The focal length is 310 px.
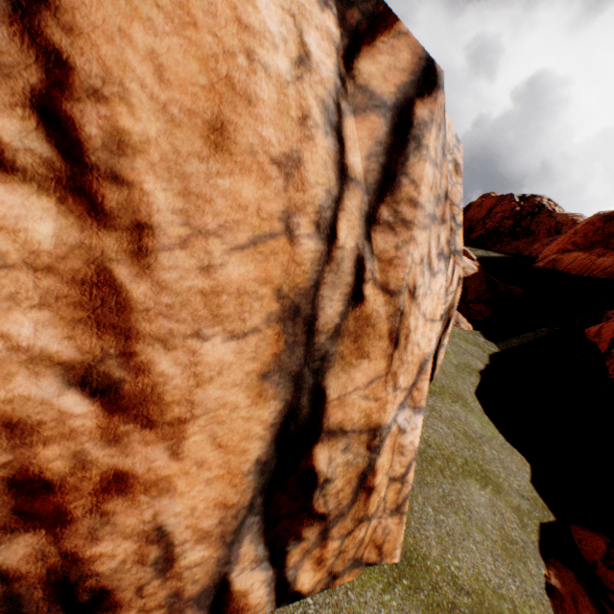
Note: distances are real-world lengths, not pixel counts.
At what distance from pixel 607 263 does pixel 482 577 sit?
1129 inches

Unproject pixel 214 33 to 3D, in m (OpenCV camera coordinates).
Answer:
(-0.73, -2.16, 2.42)

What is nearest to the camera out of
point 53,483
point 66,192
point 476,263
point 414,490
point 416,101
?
point 66,192

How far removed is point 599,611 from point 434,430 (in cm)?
437

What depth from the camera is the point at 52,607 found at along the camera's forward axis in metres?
2.63

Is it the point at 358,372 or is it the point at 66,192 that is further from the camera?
the point at 358,372

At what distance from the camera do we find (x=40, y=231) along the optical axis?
2096mm

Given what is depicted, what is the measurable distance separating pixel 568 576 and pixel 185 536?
28.0ft

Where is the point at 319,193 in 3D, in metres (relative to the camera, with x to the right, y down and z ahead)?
(0.14, -1.20, 3.25)

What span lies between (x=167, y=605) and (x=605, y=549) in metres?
10.2

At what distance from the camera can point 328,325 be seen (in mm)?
3600

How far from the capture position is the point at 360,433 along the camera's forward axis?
4.27 metres

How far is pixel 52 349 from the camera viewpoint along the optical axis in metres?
2.27

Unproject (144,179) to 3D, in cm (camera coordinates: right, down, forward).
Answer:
(-125, -98, 236)

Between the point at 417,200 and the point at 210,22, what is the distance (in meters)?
2.93

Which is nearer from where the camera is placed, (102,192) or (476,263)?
(102,192)

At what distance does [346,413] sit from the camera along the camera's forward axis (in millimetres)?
4055

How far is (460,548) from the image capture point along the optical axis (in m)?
6.06

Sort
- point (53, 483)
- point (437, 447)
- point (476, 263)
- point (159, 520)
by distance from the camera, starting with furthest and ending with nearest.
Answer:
point (476, 263) → point (437, 447) → point (159, 520) → point (53, 483)

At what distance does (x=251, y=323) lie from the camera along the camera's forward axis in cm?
307

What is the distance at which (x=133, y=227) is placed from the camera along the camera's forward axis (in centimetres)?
238

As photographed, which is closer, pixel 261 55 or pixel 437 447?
pixel 261 55

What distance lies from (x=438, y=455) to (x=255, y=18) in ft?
30.1
